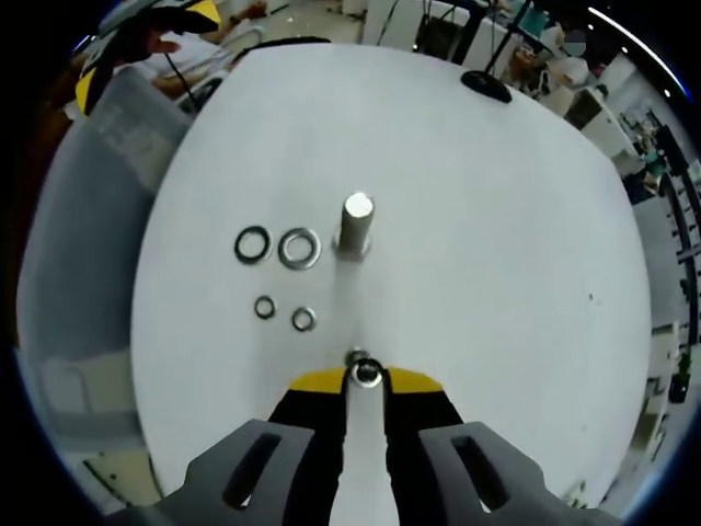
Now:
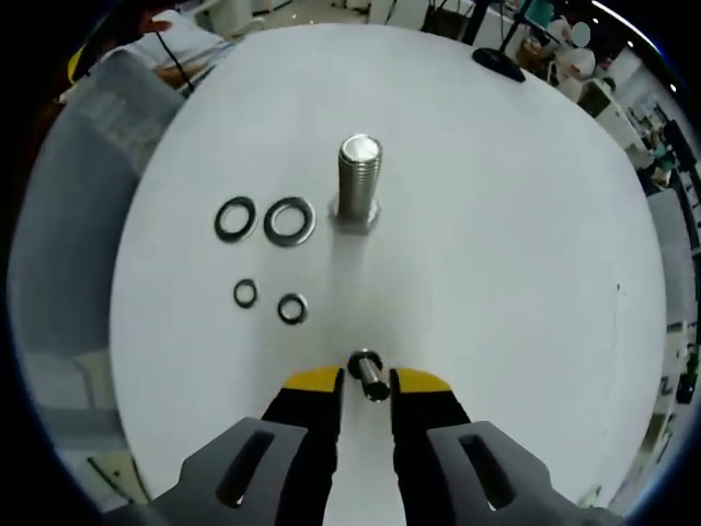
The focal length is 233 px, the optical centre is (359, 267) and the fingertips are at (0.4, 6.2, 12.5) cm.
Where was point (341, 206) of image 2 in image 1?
[341, 238]
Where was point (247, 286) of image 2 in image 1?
[265, 301]
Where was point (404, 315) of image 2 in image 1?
[394, 325]
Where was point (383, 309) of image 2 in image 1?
[376, 320]
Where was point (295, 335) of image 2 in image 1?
[305, 341]
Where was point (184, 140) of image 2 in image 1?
[193, 163]
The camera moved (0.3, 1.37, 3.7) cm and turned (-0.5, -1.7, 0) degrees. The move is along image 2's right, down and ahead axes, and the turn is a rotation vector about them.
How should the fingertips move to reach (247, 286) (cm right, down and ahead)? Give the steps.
Match in image 1: (265, 301)
Lens distortion: too large to triangulate
Estimated depth ~ 13.6 cm
Right of the camera ~ -7.1 cm
Down from the camera ~ 1.2 cm
Offset = (right, down, depth) - fingertips = (-7.1, 1.2, 13.6) - (0.4, 6.2, 12.5) = (-7.5, -5.0, 1.1) cm
Between the fingers? no
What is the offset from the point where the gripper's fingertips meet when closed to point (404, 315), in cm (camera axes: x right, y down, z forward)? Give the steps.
Match in image 1: (394, 325)
Lens distortion: small
Without the rotation = (394, 325) rotated by (0.5, 1.7, 0) degrees = (401, 323)
Parallax in y = 323 - 315 = 8 px, too small to triangulate
Estimated depth ~ 13.8 cm
Right of the camera = (x - centre x) * depth / focal length = (404 - 359) * 13.8 / 233 = 2.7 cm
Down from the camera = (y - centre y) * depth / focal length = (315 - 267) * 13.8 / 233 = 2.8 cm
Offset = (right, down, depth) - fingertips = (2.7, 2.8, 13.8) - (0.4, 6.2, 12.5) = (2.3, -3.4, 1.3) cm
Between the fingers? no
